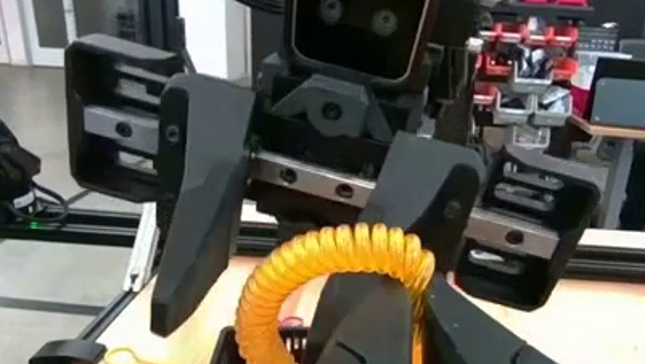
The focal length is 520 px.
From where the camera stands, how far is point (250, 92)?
0.166 m

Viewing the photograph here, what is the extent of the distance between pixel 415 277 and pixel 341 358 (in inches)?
1.45

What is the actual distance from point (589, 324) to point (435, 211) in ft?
1.640

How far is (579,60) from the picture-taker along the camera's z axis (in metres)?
2.111

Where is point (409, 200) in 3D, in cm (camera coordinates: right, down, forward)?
(2.6, 0.6, 15.2)

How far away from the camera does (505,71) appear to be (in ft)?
6.757

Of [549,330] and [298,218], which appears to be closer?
[298,218]

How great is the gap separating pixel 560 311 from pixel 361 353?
0.588 m

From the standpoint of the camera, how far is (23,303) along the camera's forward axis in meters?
2.122

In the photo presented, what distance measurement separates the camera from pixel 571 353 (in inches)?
19.71

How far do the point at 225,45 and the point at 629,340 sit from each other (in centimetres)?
431.4

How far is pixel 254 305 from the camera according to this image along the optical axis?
11.5 cm

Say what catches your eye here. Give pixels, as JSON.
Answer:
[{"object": "orange coiled band", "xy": [327, 253]}]

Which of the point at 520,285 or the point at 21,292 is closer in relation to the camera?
the point at 520,285

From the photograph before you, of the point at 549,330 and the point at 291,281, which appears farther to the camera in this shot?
the point at 549,330

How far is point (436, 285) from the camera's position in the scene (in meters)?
0.099

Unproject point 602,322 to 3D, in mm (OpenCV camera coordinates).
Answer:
(316, 159, 555)

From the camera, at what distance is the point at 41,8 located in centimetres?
485.4
